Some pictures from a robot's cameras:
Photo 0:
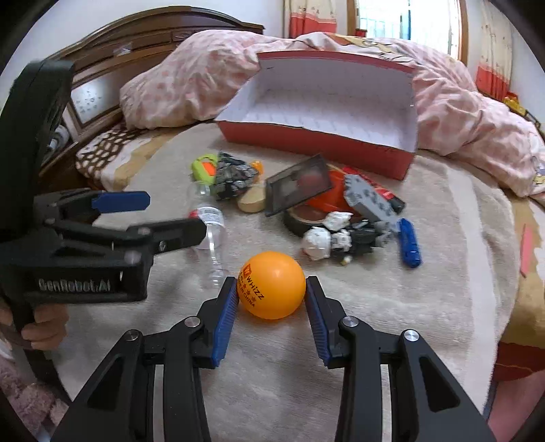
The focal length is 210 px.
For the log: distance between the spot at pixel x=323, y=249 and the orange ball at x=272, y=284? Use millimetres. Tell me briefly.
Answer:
The distance is about 55 millimeters.
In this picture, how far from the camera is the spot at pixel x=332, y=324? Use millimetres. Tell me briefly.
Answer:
Estimated at 76 millimeters.
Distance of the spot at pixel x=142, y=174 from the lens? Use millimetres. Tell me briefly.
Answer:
Approximately 276 millimeters.
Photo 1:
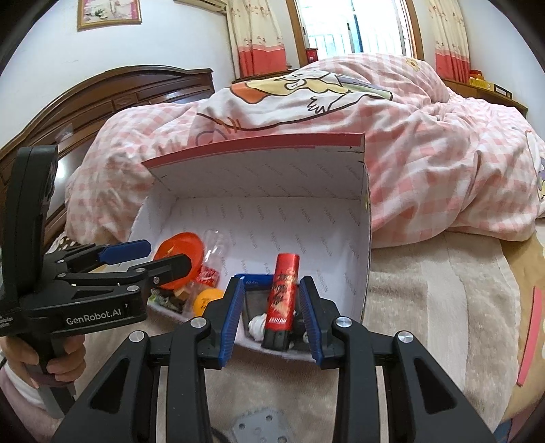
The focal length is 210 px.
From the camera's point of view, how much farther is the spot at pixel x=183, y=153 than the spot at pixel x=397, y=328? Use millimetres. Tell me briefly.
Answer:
by 57 millimeters
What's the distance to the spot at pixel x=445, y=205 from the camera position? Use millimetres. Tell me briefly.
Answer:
Its depth is about 177 millimeters.
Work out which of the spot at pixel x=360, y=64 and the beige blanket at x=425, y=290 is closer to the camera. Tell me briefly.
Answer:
The beige blanket at x=425, y=290 is the nearer one.
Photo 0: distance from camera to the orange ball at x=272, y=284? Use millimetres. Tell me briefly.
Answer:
The camera is 100 millimeters from the orange ball at x=272, y=284.
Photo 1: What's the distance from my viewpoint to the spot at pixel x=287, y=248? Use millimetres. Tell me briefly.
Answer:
214 millimeters, roughly.
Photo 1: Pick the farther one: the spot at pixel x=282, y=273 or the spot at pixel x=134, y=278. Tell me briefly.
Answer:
The spot at pixel x=282, y=273 lies farther out.
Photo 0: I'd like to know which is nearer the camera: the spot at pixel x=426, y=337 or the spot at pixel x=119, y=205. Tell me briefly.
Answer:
The spot at pixel x=426, y=337 is closer.
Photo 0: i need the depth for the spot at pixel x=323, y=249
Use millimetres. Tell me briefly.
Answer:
139 millimeters.
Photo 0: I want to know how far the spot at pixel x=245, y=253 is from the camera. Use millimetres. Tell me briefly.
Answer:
The spot at pixel x=245, y=253 sits about 163 millimeters away.
